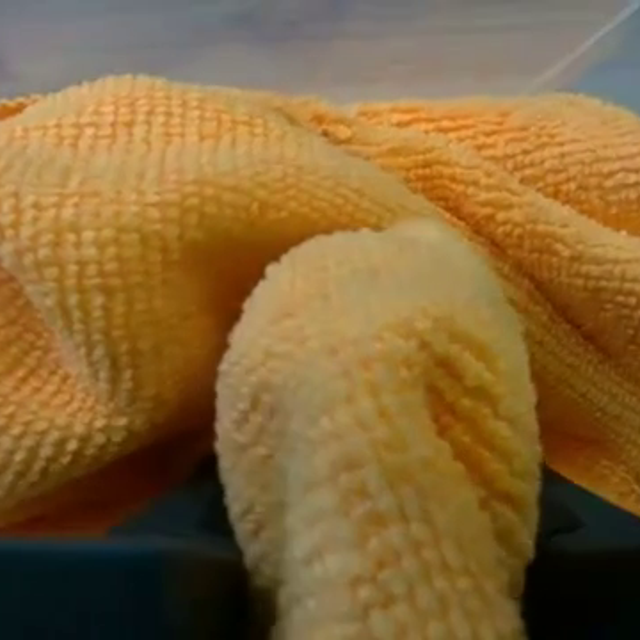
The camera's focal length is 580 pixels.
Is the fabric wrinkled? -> Yes, it has folds.
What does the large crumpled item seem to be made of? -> It seems to be made of soft, textured terry-like fabric.
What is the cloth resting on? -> The cloth is draped over something dark blue or black at the bottom of the view.
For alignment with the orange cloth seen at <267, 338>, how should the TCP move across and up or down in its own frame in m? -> Move the gripper 0.014 m left and 0.034 m up.
